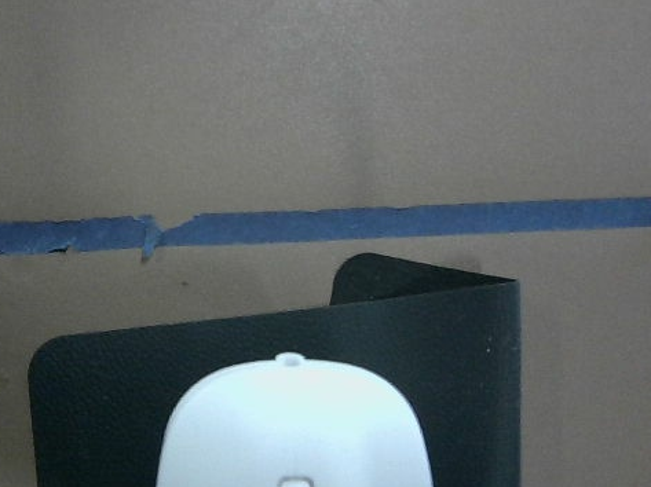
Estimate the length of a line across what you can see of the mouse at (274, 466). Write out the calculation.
Physical size ≈ 5.4 cm
Endpoints: (158, 466), (428, 466)
Apparent size = 428 − 158 = 270 px
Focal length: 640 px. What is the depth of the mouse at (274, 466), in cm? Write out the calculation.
Distance = focal length × physical size / apparent size = 640 × 5.4 / 270 = 12.8 cm
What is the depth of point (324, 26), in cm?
20.7
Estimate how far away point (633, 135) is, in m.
0.212
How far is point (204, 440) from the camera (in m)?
0.126
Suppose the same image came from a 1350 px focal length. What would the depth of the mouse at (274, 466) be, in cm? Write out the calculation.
Distance = focal length × physical size / apparent size = 1350 × 5.4 / 270 = 27.0 cm
